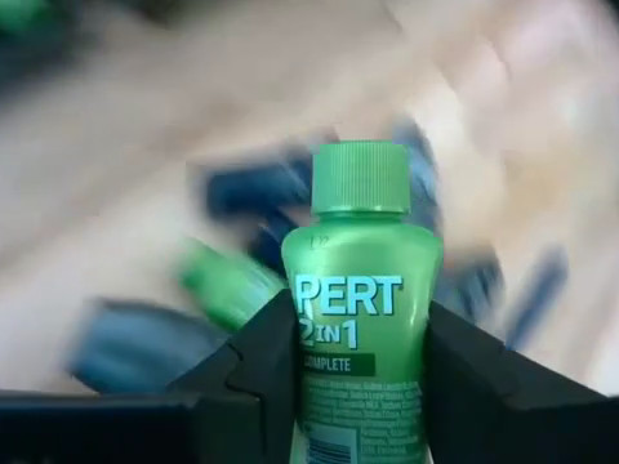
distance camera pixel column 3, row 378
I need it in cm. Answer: 18.1 cm
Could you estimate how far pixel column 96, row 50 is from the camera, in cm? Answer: 23.2 cm
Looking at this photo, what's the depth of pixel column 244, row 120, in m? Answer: 0.257 m
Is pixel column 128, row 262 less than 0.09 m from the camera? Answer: no
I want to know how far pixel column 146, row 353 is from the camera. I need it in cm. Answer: 17.0 cm
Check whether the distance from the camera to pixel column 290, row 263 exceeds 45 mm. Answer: yes
